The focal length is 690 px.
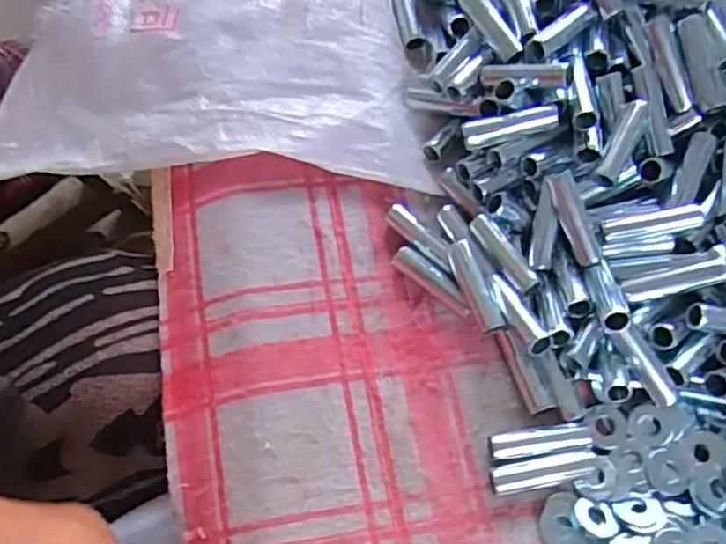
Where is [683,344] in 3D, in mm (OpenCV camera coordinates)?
(137, 31, 292)

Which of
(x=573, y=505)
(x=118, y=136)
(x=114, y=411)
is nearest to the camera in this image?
(x=573, y=505)

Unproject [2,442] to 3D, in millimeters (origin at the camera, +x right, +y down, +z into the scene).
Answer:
(-144, 68, 275)

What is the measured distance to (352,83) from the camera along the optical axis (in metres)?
0.339

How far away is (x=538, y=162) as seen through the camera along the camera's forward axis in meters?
0.308

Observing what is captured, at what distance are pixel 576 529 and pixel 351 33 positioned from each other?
0.253 m

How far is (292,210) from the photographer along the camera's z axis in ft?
1.075

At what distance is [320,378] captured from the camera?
29.6 cm

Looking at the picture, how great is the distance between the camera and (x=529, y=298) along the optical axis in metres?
0.304

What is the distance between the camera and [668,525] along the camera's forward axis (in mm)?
273

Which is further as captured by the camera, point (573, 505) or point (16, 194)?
point (16, 194)

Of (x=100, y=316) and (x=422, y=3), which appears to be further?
(x=422, y=3)

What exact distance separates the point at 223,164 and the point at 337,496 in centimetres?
16.4

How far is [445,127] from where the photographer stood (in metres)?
0.341

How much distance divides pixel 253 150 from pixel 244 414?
125mm

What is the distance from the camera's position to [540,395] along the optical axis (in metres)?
0.295

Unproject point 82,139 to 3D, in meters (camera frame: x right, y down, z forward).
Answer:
(-0.151, -0.071, 0.371)

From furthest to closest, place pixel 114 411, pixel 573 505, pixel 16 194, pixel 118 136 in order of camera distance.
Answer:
pixel 16 194
pixel 118 136
pixel 114 411
pixel 573 505

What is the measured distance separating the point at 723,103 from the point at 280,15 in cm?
21.7

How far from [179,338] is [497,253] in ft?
0.494

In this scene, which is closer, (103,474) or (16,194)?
(103,474)

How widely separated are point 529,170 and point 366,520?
0.169m

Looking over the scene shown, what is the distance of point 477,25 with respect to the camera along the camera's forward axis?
1.084ft
